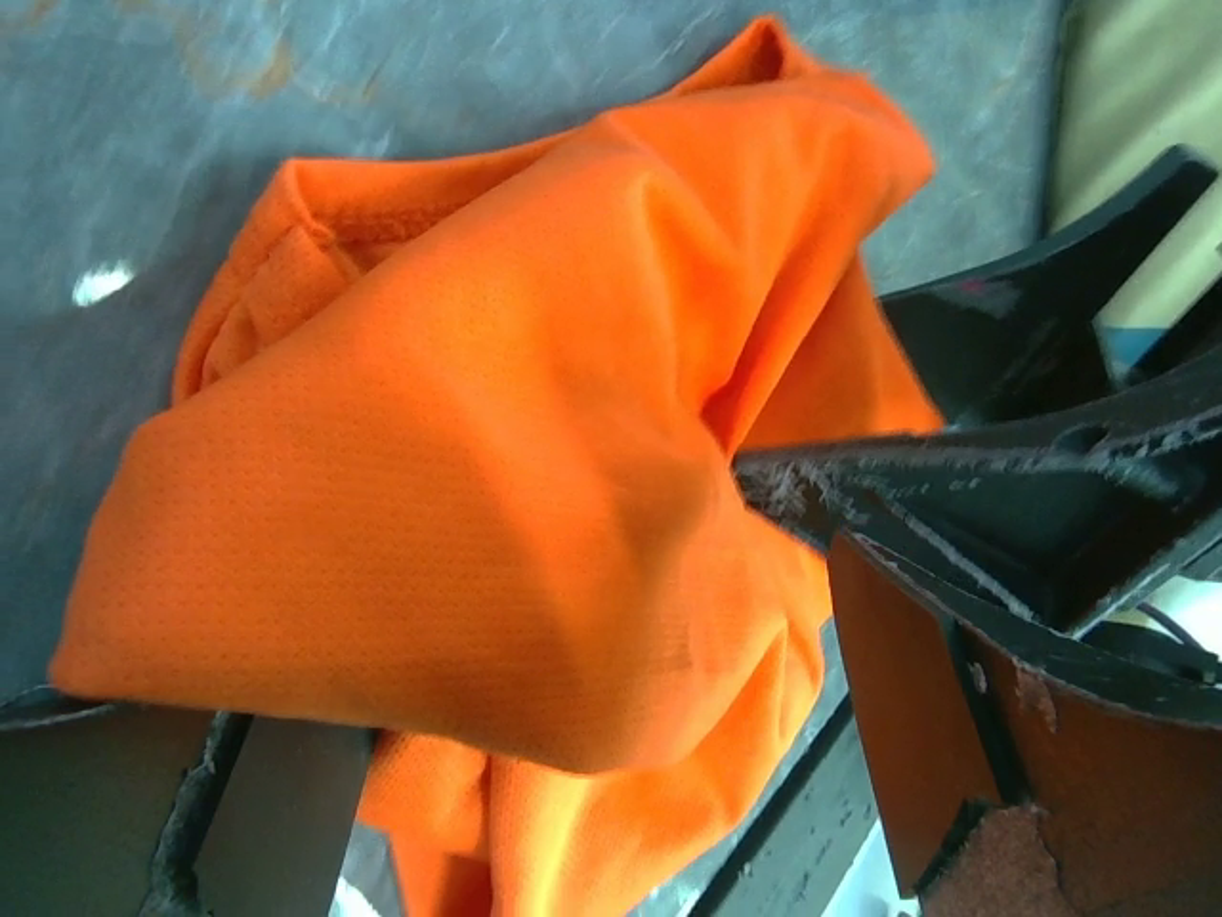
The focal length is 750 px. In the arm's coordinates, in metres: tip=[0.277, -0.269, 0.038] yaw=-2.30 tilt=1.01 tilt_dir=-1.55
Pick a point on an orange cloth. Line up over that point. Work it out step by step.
Orange cloth: at (430, 501)
Where the gripper would land: (613, 555)
Error right in the image ≈ -0.046 m
Error up in the image ≈ 0.025 m
Image right, in the arm's axes = (cos(yaw), sin(yaw)) = (cos(-2.30), sin(-2.30)) = (-0.666, -0.746)
Image up, in the arm's axes = (-sin(yaw), cos(yaw)) = (0.746, -0.666)
Move = error right × image right + error up × image up = -0.046 × (-0.666, -0.746) + 0.025 × (0.746, -0.666) = (0.049, 0.018) m
Target = tip + move = (0.277, -0.269) + (0.049, 0.018) = (0.326, -0.251) m
Distance to move = √(0.049² + 0.018²) = 0.052 m
Lined up already (within 0.02 m)? 0.052 ≥ 0.02, so no
